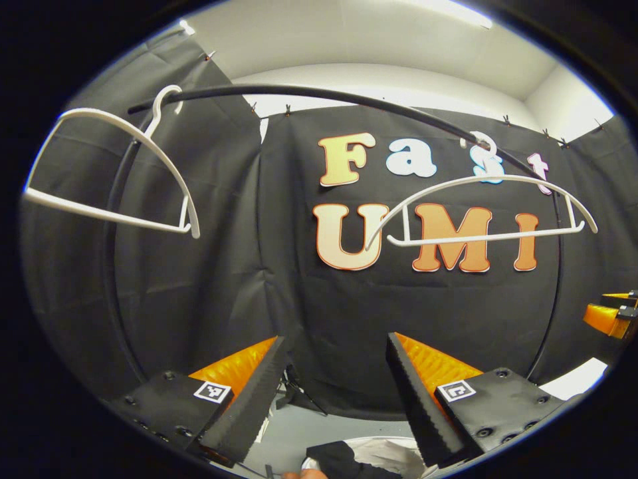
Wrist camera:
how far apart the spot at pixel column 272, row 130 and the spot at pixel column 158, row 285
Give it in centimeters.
112.5 centimeters.
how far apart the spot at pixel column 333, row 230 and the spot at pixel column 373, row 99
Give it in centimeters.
68.8 centimeters.
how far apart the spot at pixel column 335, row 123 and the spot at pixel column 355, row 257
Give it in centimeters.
84.7 centimeters.
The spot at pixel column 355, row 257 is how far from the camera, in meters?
0.819 meters.
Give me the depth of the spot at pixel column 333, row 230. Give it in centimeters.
86.7 centimeters.
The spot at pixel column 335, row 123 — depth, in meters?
1.028 meters.
